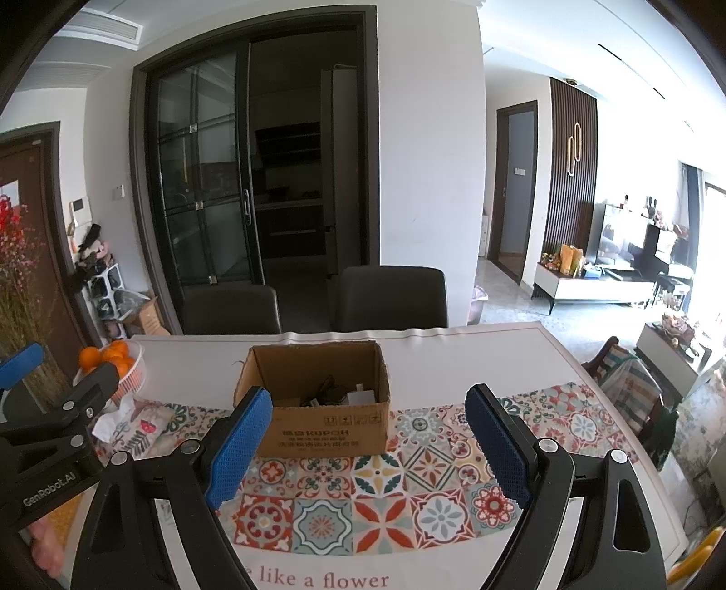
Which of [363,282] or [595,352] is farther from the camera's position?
[595,352]

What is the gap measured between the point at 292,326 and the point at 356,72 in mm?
1890

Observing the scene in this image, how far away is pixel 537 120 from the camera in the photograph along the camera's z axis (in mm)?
1940

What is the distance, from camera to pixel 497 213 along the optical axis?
3.34m

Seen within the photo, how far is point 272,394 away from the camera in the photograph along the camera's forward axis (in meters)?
0.55

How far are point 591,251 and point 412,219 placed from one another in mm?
2385

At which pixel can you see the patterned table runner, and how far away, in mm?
(385, 499), 378 mm

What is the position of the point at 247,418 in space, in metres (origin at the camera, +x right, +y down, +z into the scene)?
(-0.045, 0.039, 0.092)

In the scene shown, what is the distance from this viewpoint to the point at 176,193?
1.37 metres

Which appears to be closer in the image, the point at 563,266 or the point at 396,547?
the point at 396,547

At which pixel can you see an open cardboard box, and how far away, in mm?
(325, 430), 398 mm

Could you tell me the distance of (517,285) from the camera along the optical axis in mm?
2921

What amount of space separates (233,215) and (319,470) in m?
1.56

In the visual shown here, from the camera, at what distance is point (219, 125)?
3.947 ft

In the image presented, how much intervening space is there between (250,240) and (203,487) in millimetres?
1717

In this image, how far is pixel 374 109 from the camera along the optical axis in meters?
1.16

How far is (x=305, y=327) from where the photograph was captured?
2.16 m

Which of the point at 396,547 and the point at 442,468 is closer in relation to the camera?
the point at 396,547

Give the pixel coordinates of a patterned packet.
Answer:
(135,426)

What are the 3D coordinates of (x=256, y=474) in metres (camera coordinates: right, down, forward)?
(-0.196, 0.288, 0.408)
